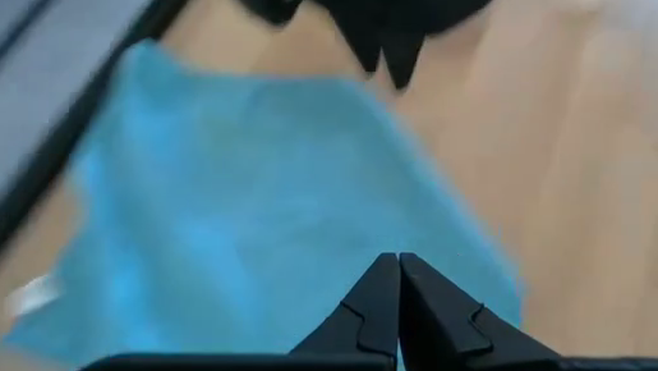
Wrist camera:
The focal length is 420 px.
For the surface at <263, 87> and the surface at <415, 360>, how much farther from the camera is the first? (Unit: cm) approximately 31.2 cm
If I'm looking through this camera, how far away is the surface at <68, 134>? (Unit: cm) approximately 37.9 cm
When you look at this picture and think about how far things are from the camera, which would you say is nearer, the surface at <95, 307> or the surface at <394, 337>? the surface at <394, 337>
